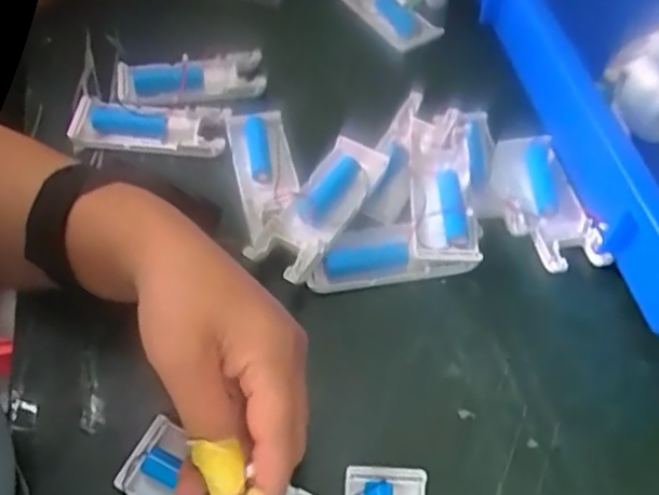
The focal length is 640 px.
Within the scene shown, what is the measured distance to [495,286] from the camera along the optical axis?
0.395 meters

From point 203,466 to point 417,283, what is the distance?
0.180 metres

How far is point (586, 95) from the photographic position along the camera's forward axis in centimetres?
38.9

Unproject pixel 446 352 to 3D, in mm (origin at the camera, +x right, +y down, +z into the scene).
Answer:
(67, 60, 366)

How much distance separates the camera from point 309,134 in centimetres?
51.7

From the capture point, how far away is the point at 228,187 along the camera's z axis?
44.1 centimetres

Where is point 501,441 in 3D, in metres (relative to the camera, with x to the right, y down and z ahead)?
(0.090, 0.102, 0.337)

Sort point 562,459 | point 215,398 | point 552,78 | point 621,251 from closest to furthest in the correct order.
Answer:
point 215,398 < point 562,459 < point 621,251 < point 552,78

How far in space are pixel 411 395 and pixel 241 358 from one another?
0.412ft

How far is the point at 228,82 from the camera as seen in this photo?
473 mm

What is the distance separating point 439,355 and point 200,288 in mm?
153

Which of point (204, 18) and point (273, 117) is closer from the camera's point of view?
point (273, 117)

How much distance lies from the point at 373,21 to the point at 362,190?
201 millimetres

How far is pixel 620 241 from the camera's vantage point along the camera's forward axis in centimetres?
37.3

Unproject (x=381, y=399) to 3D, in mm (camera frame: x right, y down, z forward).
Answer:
(30, 86, 364)

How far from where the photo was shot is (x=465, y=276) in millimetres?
400

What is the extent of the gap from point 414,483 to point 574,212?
204 millimetres

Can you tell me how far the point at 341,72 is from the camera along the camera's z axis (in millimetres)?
500

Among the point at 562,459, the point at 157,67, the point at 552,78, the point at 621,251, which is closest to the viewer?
the point at 562,459

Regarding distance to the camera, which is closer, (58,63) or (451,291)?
(451,291)

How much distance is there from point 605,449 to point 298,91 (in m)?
0.343

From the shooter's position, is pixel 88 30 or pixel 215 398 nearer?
pixel 215 398

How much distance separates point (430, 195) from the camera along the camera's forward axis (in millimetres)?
401
